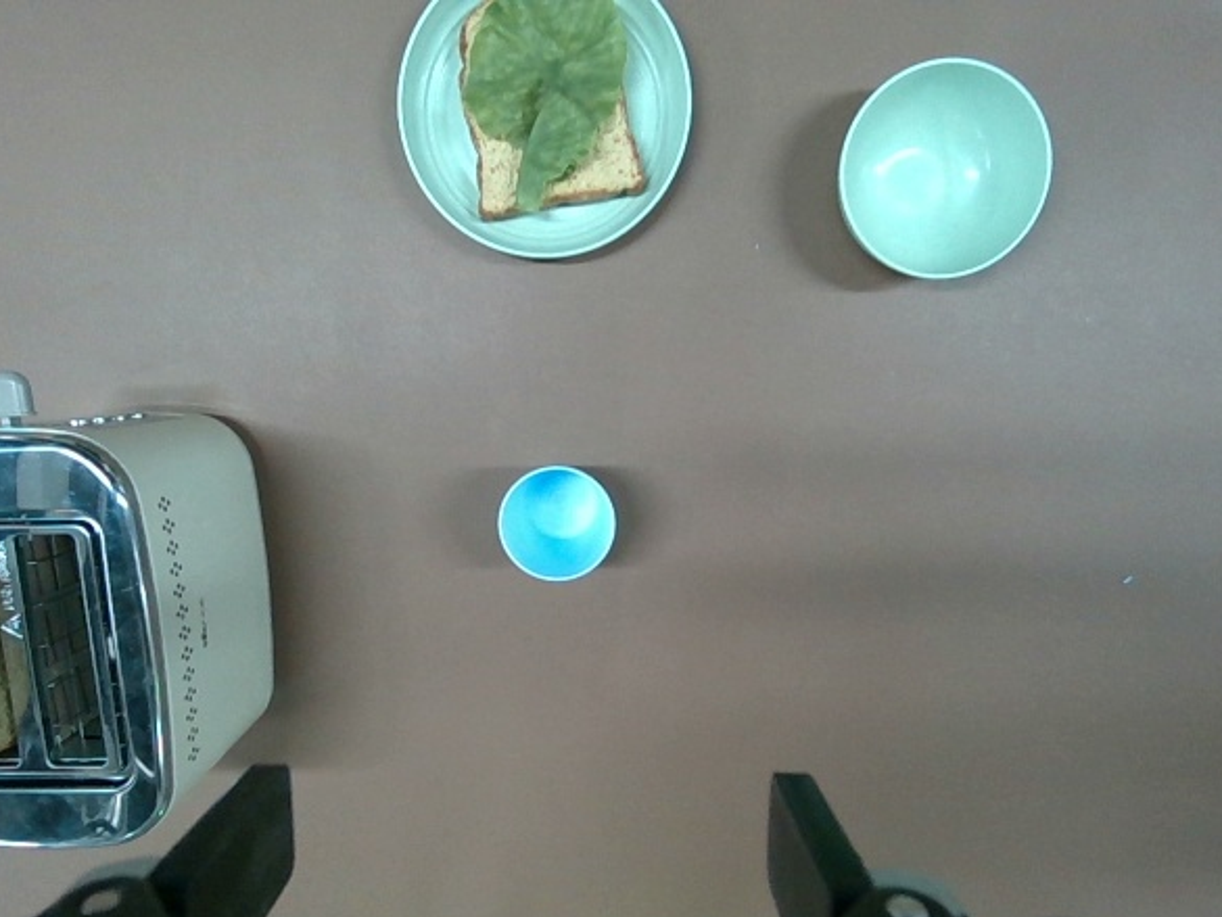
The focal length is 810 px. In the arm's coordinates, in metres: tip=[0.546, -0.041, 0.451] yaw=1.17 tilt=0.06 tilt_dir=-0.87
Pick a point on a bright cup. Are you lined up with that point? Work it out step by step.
Bright cup: at (556, 516)
Where the gripper would land: (585, 510)
Error right in the image ~ -0.021 m
Error up in the image ~ -0.006 m
Image right, in the arm's axes = (cos(yaw), sin(yaw)) = (cos(1.17), sin(1.17)) = (0.390, 0.921)
Image up, in the arm's axes = (-sin(yaw), cos(yaw)) = (-0.921, 0.390)
Move = error right * image right + error up * image up = -0.021 * (0.390, 0.921) + (-0.006) * (-0.921, 0.390) = (-0.003, -0.022) m
Target = tip + move = (0.546, -0.041) + (-0.003, -0.022) = (0.543, -0.063) m
Distance to move = sqrt((-0.003)**2 + (-0.022)**2) = 0.022 m
Lined up (within 0.02 m)? 0.022 >= 0.02, so no
